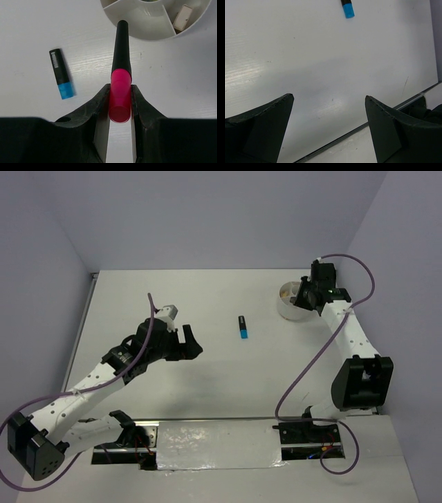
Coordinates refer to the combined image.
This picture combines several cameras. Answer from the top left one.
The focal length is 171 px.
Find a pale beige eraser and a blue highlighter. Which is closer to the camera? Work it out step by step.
Pale beige eraser: pixel (182, 17), depth ≈ 21.9 cm
Blue highlighter: pixel (62, 74), depth ≈ 34.6 cm
Depths: 21.9 < 34.6
Closer to the camera: pale beige eraser
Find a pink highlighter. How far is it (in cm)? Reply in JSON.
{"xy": [120, 80], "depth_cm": 12.6}
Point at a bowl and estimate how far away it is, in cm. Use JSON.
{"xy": [146, 24], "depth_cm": 29.2}
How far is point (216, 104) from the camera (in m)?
0.302
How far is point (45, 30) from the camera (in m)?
0.357
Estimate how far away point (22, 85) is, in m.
0.386
